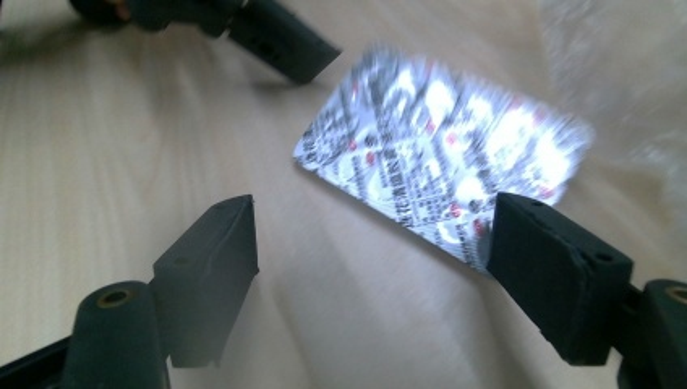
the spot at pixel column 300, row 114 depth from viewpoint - 5.9 inches.
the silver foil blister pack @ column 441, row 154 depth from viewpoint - 5.2 inches.
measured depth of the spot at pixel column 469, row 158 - 5.1 inches.
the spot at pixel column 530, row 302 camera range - 3.1 inches.
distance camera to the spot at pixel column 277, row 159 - 5.5 inches.
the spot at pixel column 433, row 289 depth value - 4.3 inches.
